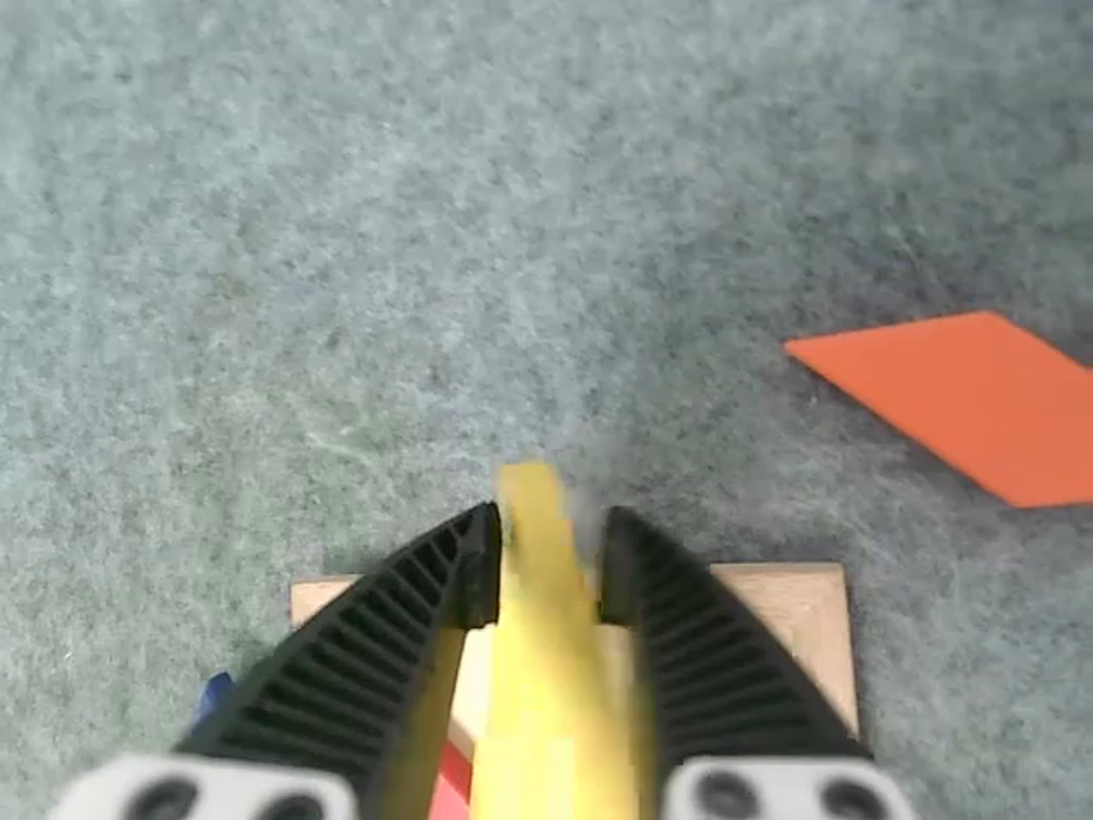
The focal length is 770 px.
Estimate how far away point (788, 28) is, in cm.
15.6
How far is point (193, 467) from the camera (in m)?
0.209
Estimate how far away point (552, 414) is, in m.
0.173
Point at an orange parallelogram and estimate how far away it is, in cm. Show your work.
Position in the image: (965, 402)
Edge pixels: (925, 447), (999, 314)
Span in the image = √((999 - 925)² + (447 - 314)²) = 152 px
Actual span ≈ 2.6 cm
Depth = focal length · actual span / span in the image = 770 · 2.6 / 152 = 13.2 cm
